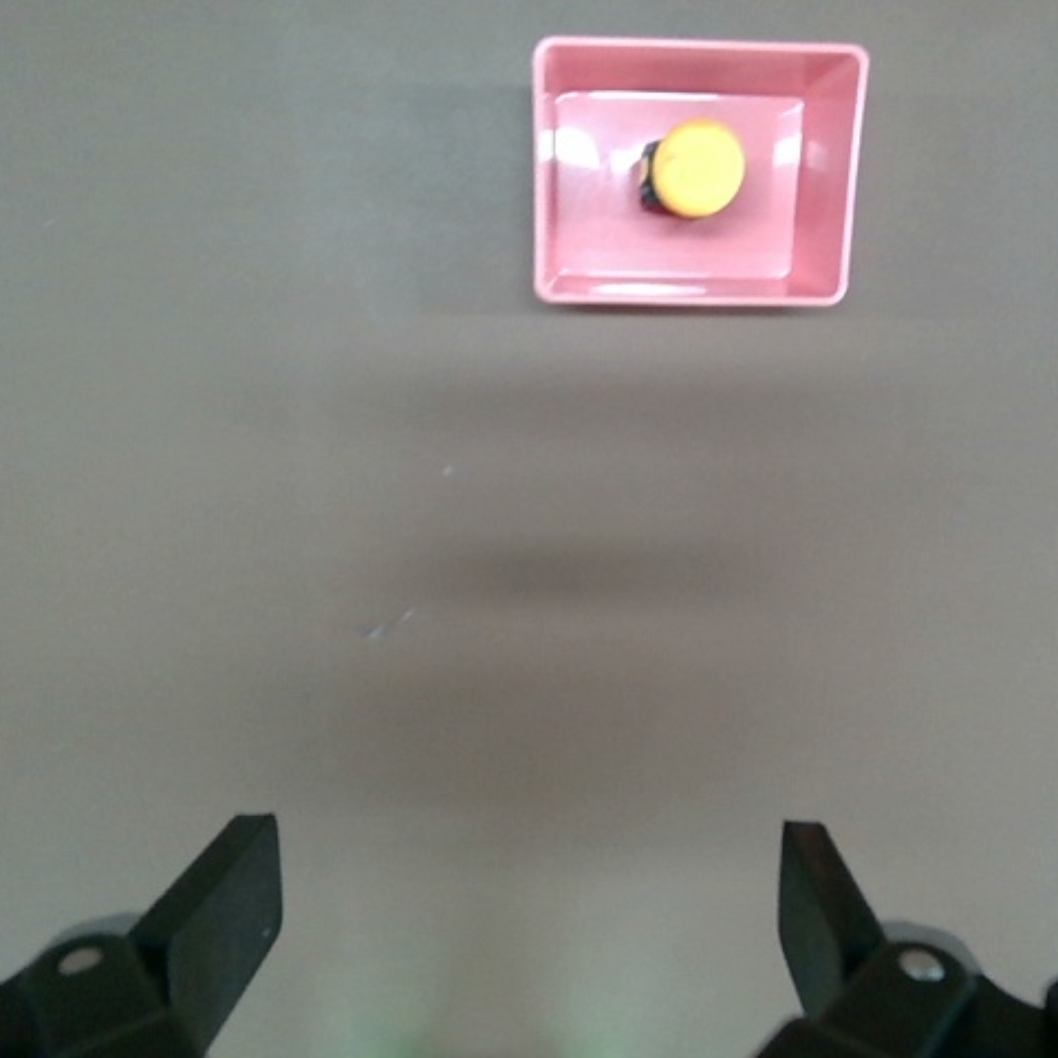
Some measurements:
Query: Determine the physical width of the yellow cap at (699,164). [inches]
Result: Somewhere near 1.6 inches.
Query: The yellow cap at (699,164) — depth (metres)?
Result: I'd estimate 0.366 metres.
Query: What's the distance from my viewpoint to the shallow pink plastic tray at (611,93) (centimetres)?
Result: The camera is 42.4 centimetres from the shallow pink plastic tray at (611,93).
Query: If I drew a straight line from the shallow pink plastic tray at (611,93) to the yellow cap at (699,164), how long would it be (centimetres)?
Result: Close to 9.2 centimetres.
